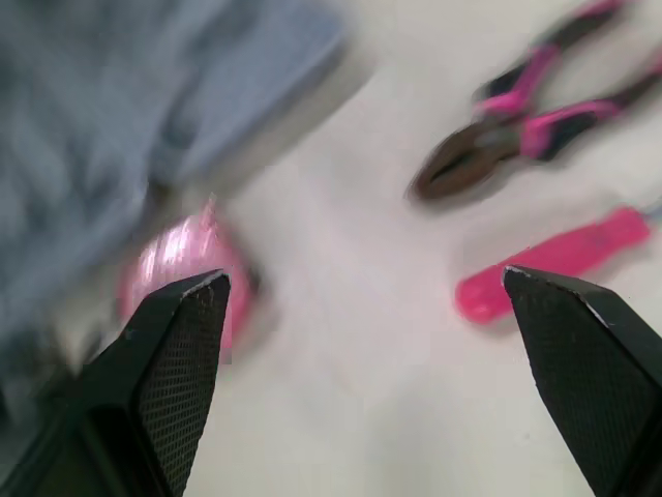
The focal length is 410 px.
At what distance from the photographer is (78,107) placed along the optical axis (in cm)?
21.2

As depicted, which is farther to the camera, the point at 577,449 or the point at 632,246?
the point at 632,246

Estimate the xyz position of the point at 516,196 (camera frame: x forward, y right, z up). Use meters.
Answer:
(0.195, 0.089, 0.025)

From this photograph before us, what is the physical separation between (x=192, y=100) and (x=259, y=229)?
0.272 feet

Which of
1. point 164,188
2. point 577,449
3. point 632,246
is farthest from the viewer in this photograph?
point 164,188

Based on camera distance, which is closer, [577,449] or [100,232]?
[577,449]

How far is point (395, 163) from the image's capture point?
0.674ft

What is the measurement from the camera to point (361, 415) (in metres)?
0.176

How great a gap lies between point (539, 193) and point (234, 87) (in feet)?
0.551

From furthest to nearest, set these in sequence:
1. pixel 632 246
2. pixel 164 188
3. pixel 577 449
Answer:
pixel 164 188, pixel 632 246, pixel 577 449

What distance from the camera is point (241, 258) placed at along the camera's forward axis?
0.193 metres

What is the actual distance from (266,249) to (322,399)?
0.247 feet

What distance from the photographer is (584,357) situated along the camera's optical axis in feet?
0.228

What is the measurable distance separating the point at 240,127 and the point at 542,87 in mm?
156

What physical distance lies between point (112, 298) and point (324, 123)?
13.9cm

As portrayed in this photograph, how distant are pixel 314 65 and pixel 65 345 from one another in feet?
0.600

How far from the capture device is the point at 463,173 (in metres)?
0.186

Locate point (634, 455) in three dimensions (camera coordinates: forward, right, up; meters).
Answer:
(0.059, 0.045, -0.031)

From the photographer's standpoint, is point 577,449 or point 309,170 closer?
point 577,449

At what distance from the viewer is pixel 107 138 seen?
203 mm

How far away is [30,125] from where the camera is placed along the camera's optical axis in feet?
0.708

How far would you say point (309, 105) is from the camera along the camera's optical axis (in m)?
0.212

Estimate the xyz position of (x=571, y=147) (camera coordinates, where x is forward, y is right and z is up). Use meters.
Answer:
(0.197, 0.117, 0.050)
